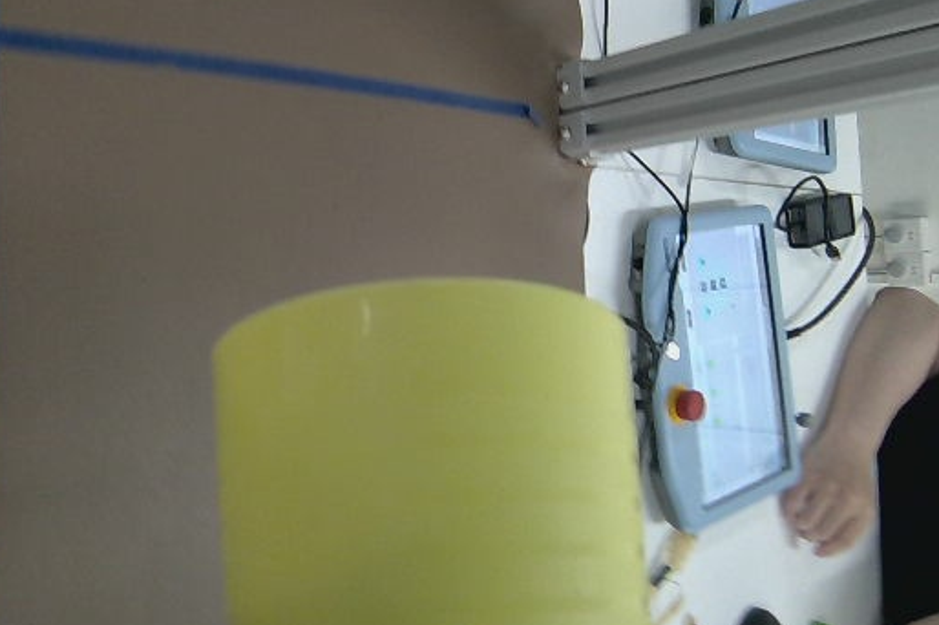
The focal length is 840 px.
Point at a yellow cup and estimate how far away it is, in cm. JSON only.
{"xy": [433, 508], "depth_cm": 10.9}
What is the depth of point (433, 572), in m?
0.108
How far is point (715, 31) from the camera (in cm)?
48.9
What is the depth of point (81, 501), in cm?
38.0
